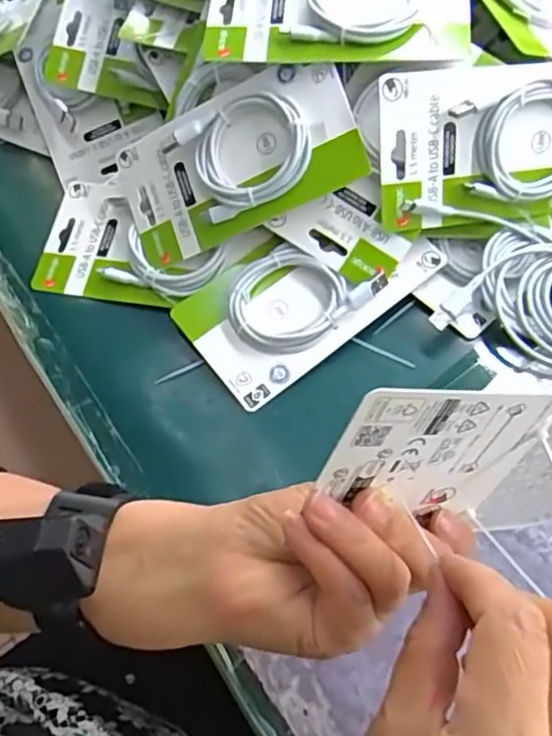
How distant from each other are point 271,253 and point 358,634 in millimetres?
285

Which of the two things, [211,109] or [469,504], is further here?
[211,109]

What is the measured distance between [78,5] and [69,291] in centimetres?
24.8

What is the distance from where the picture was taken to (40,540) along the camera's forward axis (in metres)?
0.254

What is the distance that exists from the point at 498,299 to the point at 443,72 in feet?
0.503

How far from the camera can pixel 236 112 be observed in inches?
17.55

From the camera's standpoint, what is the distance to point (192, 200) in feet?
1.535

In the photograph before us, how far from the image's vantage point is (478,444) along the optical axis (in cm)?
24.0

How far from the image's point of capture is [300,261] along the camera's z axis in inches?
17.88

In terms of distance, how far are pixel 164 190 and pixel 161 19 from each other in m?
0.145

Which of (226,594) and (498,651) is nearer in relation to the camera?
(498,651)

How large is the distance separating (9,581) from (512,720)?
0.645 feet

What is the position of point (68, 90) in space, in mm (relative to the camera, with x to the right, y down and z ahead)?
(-173, -231, 536)

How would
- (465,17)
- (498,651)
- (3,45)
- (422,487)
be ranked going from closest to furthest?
(498,651) < (422,487) < (465,17) < (3,45)

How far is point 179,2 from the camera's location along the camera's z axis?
0.497 metres

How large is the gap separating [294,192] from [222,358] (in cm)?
12.4

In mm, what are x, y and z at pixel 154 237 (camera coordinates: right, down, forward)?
(-90, -98, 481)

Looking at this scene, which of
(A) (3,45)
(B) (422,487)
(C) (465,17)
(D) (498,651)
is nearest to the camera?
(D) (498,651)

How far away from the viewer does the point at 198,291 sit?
467 mm

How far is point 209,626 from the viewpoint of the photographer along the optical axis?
27.4cm

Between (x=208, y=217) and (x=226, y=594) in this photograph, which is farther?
(x=208, y=217)

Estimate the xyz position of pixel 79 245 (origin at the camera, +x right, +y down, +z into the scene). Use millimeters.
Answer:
(-154, -96, 507)

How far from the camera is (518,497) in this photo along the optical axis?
0.287 meters
